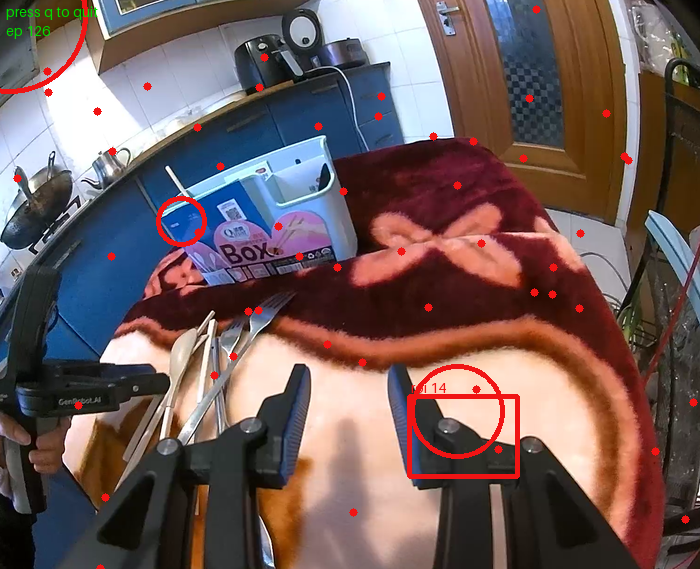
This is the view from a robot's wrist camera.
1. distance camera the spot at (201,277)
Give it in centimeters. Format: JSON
{"result_cm": 37.2}
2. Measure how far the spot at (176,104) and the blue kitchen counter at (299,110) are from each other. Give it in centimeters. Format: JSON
{"result_cm": 61.2}
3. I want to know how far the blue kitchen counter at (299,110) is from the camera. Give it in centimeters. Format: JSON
{"result_cm": 87.1}
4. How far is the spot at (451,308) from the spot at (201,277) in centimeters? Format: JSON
{"result_cm": 33.7}
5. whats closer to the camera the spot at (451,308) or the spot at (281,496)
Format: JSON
{"result": "spot at (281,496)"}
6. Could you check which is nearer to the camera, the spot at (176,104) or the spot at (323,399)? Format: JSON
{"result": "spot at (323,399)"}
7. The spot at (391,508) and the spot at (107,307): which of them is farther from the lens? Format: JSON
{"result": "spot at (107,307)"}
